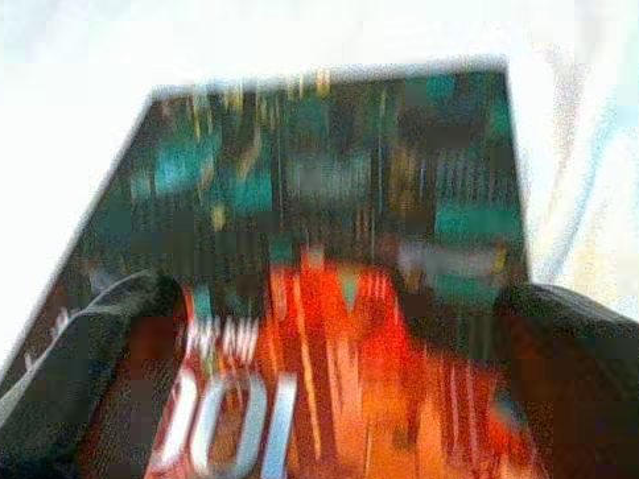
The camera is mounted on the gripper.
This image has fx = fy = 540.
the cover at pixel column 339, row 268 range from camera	0.157m.
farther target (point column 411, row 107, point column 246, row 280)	Point column 411, row 107.
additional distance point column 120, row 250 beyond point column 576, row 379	0.108m.
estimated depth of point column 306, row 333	0.145m.
